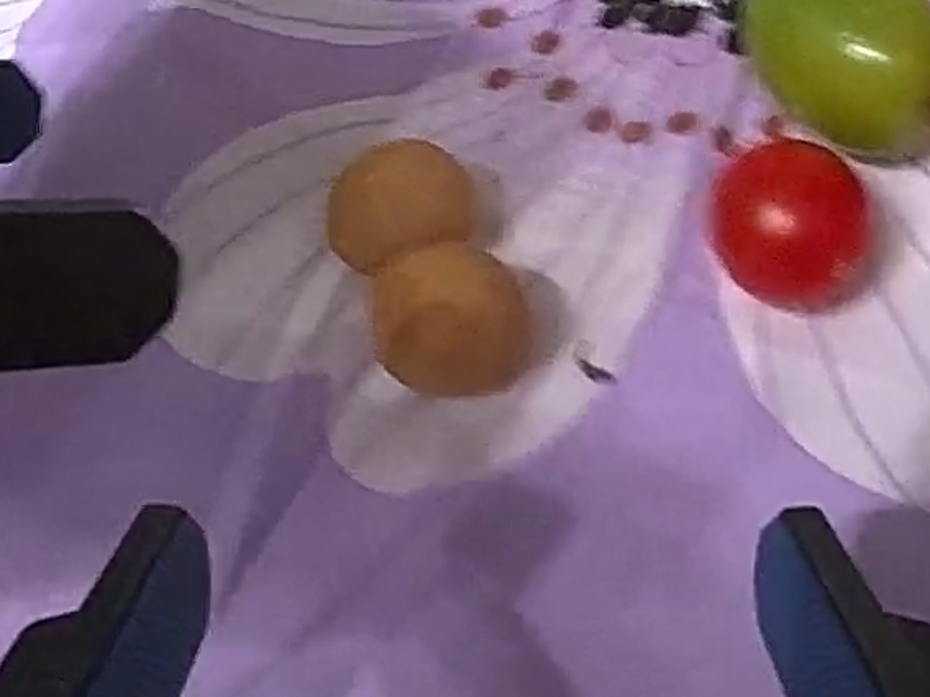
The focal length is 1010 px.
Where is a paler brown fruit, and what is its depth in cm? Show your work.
Position in the image: (448, 309)
Opposite edges: (371, 320), (532, 320)
Size in the image = 532 - 371 = 161 px
Physical size: about 2.6 cm
Distance from the camera = focal length * physical size / size in the image = 1010 * 2.6 / 161 = 16.3 cm
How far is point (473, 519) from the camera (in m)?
0.157
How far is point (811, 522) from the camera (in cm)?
10.7
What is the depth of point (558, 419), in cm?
16.5
